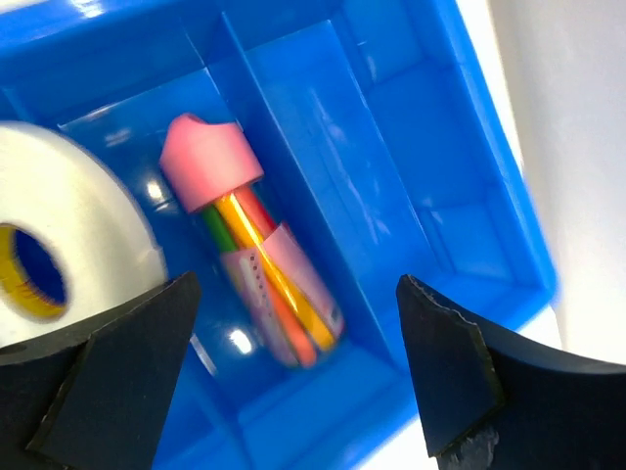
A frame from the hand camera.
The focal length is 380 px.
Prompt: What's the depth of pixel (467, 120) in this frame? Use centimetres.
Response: Close to 18.7 centimetres.

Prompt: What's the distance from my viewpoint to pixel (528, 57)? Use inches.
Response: Its depth is about 10.6 inches.

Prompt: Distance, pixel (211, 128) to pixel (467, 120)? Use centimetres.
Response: roughly 12.3 centimetres

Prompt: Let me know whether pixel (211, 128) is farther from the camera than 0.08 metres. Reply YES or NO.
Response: YES

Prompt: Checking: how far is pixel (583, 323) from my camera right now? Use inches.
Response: Around 11.9 inches.

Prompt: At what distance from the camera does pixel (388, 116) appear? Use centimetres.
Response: Approximately 23.0 centimetres.

